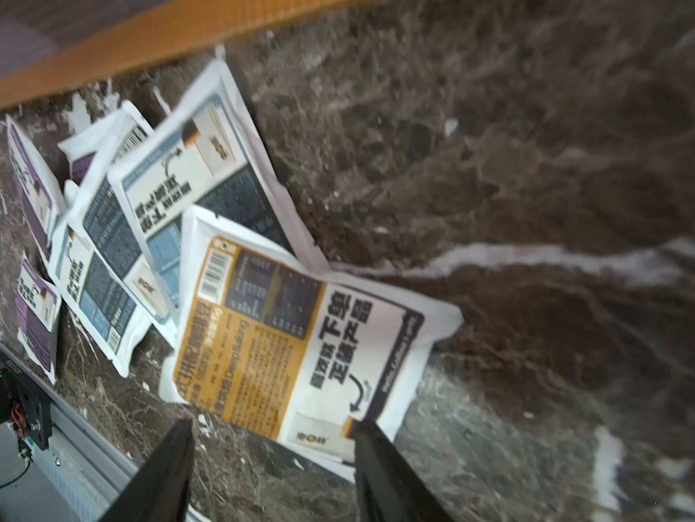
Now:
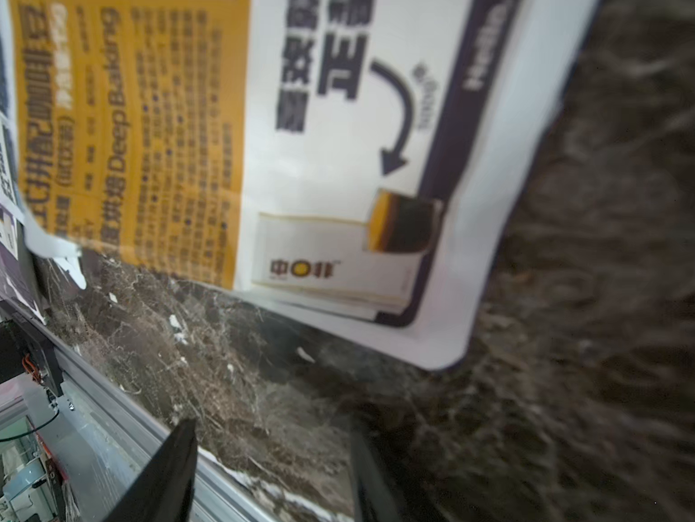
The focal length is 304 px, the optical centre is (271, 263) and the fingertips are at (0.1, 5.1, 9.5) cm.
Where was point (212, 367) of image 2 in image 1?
[227, 457]
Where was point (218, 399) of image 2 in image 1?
[227, 480]
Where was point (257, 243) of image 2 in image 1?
[293, 424]
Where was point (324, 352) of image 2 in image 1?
[310, 465]
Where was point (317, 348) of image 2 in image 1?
[306, 463]
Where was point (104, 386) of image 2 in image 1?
[104, 448]
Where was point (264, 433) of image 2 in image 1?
[260, 509]
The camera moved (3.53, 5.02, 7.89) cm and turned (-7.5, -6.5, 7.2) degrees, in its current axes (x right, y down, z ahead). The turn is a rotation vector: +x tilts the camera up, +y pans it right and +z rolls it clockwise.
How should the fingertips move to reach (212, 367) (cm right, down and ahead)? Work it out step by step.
Same point in image 1: (227, 457)
Lens distortion: small
With the camera's turn undone = (227, 457) rotated by (7.5, 6.5, -7.2) degrees = (284, 406)
Disparity in x = 284 - 212 = 72 px
Pixels from centre = 284 - 271 = 13 px
Depth = (focal length * move right - pixels from centre * move ahead) / disparity = (304 * 3.53 - 13 * 7.89) / 72 = (1073.12 - 102.57) / 72 = 970.55 / 72 = 13.5 cm
Right of the camera ~ -2.6 cm
Down from the camera ~ 4.3 cm
From the fingertips = (right, down, depth) - fingertips = (-2.6, 4.3, 13.5) - (0.1, 5.1, 9.5) = (-2.7, -0.8, 4.0) cm
Would the fingertips close on that exact spot? no
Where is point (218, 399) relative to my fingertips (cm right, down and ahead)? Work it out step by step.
Same point in image 1: (227, 480)
Lens distortion: small
With the camera's turn undone = (227, 480) rotated by (7.5, 6.5, -7.2) degrees = (287, 425)
Disparity in x = 287 - 218 = 69 px
Pixels from centre = 287 - 271 = 16 px
Depth = (focal length * move right - pixels from centre * move ahead) / disparity = (304 * 3.53 - 16 * 7.89) / 69 = (1073.12 - 126.24) / 69 = 946.88 / 69 = 13.7 cm
Right of the camera ~ -2.4 cm
Down from the camera ~ 5.7 cm
From the fingertips = (right, down, depth) - fingertips = (-2.4, 5.7, 13.7) - (0.1, 5.1, 9.5) = (-2.5, 0.6, 4.2) cm
Would the fingertips close on that exact spot? no
